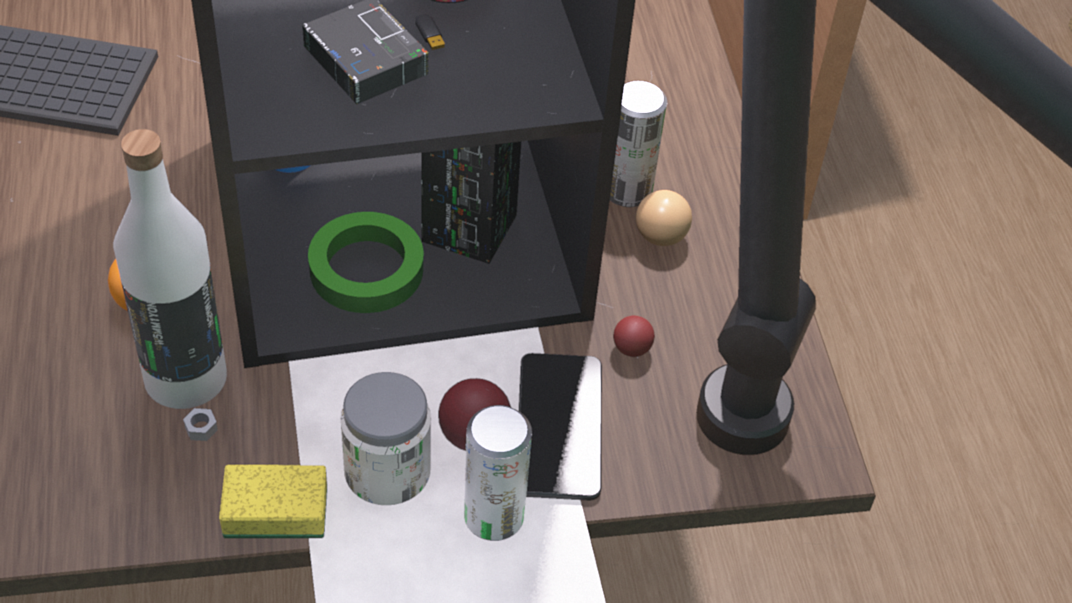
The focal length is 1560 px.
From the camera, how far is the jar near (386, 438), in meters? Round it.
1.3 m.
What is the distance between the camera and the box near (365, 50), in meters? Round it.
1.3 m.
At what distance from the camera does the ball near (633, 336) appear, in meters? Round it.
1.5 m.
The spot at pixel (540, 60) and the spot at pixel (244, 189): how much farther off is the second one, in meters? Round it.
0.2 m.
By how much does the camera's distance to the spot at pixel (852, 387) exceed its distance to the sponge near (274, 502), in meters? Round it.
1.1 m.
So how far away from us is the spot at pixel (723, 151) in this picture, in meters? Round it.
1.7 m.
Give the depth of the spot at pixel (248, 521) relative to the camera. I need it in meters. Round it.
1.3 m.
